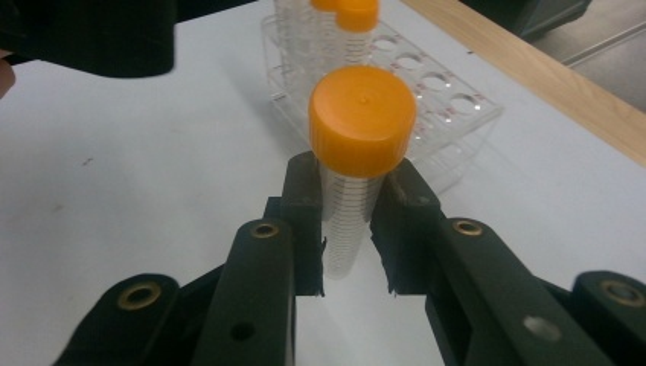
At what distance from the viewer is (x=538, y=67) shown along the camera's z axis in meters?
0.365

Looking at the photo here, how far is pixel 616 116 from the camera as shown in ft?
1.063

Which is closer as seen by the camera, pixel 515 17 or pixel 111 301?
pixel 111 301

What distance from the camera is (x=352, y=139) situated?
2.27 inches

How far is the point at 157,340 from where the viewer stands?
0.049 metres

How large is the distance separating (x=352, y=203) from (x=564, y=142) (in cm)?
27.7

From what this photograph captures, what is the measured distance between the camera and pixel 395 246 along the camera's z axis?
0.263ft

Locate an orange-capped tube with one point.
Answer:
(358,162)

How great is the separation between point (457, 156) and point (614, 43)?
2046 mm

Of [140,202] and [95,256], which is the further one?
[140,202]

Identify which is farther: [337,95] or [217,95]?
[217,95]

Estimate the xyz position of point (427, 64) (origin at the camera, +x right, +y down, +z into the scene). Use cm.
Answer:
(6.8, -7.6, 21.4)

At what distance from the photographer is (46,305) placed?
0.189 metres

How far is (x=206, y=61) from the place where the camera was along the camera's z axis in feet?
1.053

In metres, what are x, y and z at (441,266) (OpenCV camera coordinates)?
(0.026, 0.018, 0.073)

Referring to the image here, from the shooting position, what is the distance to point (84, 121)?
270 mm

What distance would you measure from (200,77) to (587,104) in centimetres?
38.4

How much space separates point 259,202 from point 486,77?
25.0cm
